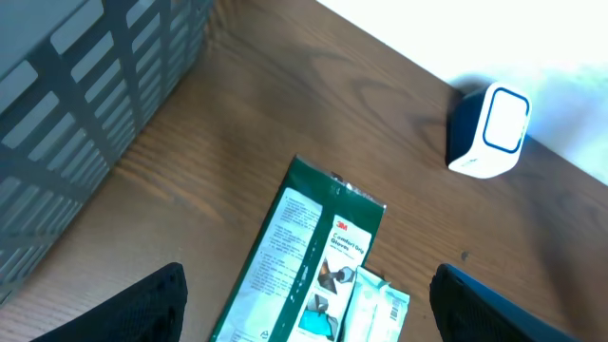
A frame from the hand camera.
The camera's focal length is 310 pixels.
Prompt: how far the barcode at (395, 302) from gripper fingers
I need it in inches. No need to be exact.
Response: 13 inches

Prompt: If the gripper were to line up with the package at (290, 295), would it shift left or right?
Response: Left

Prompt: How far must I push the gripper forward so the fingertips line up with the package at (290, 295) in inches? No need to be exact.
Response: 7 inches

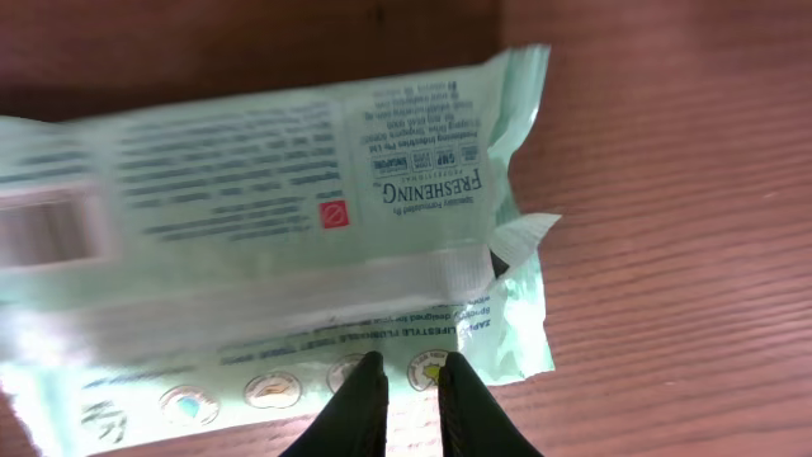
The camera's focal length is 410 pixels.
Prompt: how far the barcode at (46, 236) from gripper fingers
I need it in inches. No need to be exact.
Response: 3 inches

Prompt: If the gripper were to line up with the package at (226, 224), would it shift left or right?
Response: Left

